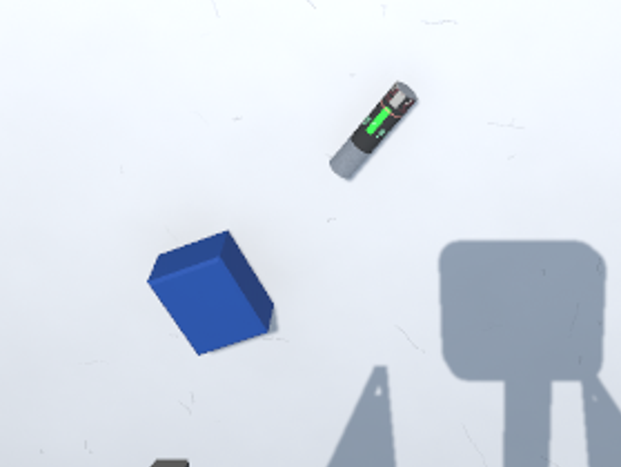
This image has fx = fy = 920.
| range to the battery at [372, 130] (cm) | 35.1 |
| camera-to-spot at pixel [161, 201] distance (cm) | 39.1 |
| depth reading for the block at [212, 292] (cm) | 38.7 |
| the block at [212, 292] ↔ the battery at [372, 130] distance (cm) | 9.7 |
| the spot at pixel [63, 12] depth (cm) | 34.9 |
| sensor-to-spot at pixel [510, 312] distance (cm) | 40.6 |
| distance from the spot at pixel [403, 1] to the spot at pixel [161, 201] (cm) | 13.3 |
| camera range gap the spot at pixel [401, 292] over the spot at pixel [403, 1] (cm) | 7.4 |
